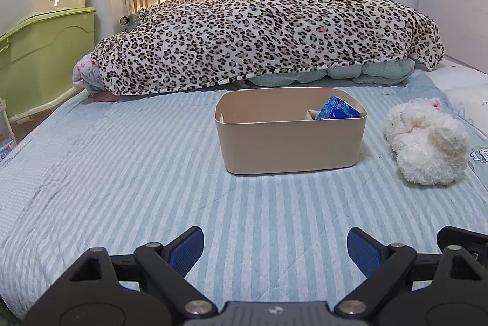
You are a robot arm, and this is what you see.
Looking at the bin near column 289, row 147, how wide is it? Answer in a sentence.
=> The estimated width of the bin near column 289, row 147 is 27 centimeters.
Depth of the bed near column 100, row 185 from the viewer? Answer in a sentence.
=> The camera is separated from the bed near column 100, row 185 by 47 centimeters.
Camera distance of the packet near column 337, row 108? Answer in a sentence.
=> Relative to the camera, the packet near column 337, row 108 sits at a depth of 51 centimeters.
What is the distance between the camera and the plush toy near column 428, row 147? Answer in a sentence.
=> The plush toy near column 428, row 147 lies at roughly 45 centimeters from the camera.
